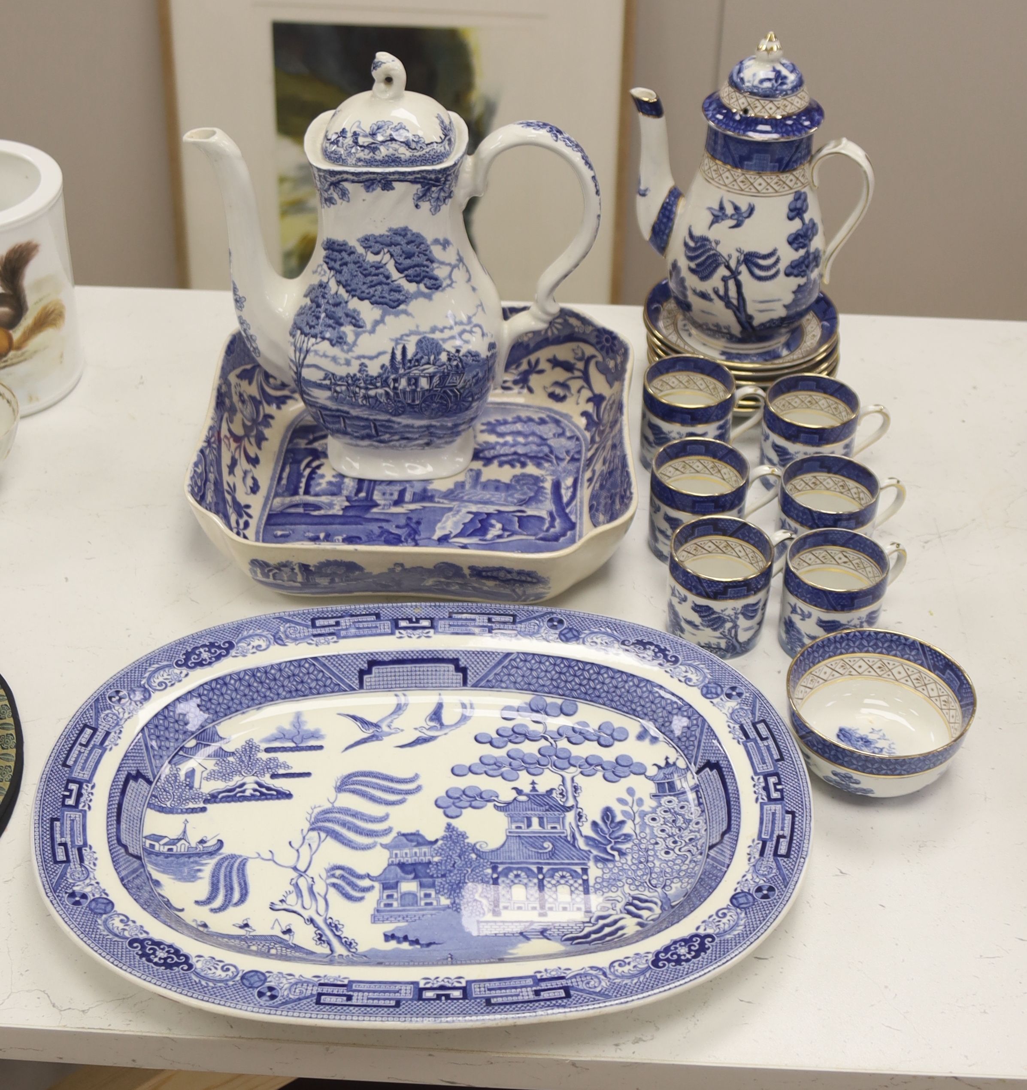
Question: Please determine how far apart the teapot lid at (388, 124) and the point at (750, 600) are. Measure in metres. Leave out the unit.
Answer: 0.336

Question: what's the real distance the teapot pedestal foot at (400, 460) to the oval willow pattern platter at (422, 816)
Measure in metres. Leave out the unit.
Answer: 0.275

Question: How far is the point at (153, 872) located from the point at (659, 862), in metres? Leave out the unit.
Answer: 0.259

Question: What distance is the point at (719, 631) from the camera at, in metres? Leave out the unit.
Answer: 1.082

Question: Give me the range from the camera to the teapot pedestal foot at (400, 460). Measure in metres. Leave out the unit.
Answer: 1.210

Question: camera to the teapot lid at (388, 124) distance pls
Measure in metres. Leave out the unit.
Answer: 1.087

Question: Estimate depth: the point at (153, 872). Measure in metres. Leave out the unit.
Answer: 0.985

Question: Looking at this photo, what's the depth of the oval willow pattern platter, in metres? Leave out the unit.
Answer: 1.018

